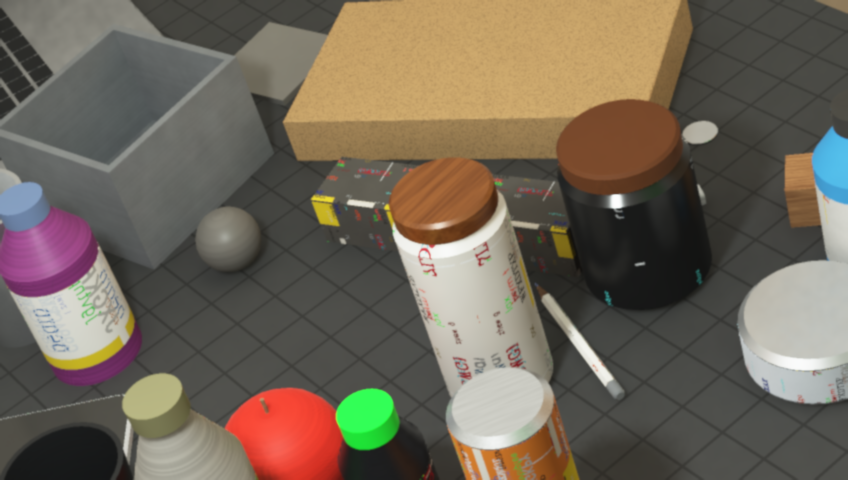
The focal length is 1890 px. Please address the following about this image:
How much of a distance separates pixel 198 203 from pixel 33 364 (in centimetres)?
15.7

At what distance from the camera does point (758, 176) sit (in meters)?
1.182

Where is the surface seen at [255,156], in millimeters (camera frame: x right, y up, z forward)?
(-117, 58, 1316)

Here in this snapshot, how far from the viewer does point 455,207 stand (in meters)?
0.996

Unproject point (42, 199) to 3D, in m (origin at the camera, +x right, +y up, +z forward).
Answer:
(-0.229, 0.024, 1.132)

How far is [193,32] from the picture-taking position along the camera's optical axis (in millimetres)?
1478

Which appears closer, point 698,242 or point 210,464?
point 210,464

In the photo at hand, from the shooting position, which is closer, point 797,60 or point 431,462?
point 431,462

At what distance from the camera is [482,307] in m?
1.025

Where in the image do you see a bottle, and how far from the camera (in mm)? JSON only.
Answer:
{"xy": [65, 289], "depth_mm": 1146}

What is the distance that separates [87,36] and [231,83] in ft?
0.842

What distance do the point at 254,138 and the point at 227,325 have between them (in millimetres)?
165

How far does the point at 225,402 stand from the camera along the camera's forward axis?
1151 mm

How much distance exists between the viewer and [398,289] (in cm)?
118.8

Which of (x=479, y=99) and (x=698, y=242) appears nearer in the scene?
(x=698, y=242)

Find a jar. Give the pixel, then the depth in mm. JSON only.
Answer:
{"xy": [633, 204], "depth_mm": 1058}

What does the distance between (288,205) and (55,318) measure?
0.196 m

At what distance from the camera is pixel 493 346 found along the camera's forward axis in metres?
1.044

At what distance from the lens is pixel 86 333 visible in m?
1.169
